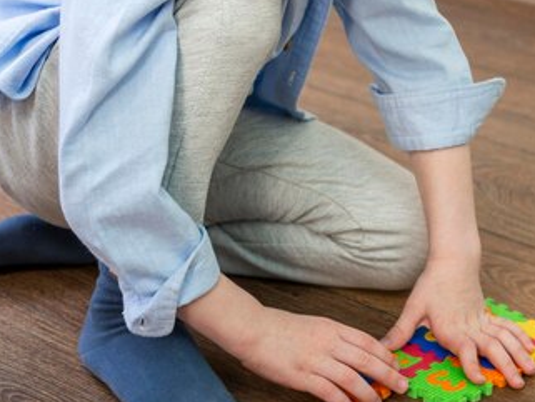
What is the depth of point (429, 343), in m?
1.153
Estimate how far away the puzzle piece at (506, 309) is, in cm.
120.6
